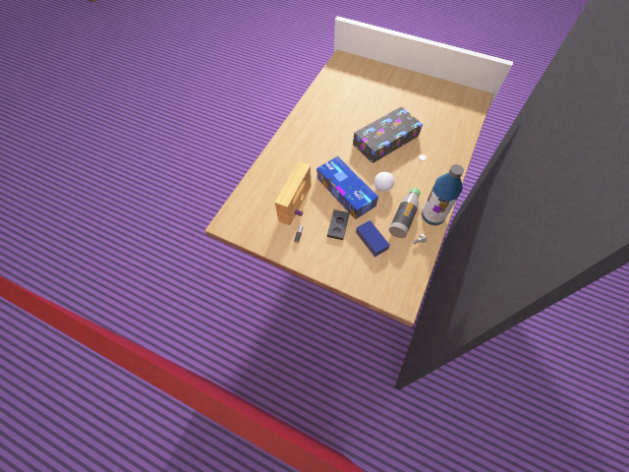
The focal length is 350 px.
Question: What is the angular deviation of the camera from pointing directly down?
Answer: Approximately 29 deg

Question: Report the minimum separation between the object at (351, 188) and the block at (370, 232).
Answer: Approximately 33mm

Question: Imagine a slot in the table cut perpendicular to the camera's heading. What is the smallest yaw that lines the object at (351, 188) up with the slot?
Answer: Approximately 54 deg

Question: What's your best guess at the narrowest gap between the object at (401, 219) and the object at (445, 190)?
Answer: Approximately 14mm

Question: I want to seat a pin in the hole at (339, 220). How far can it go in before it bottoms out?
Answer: Approximately 8mm

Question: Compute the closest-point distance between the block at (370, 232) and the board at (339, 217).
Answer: Approximately 28mm

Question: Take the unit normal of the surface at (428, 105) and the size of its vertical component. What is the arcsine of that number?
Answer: Approximately 90 deg

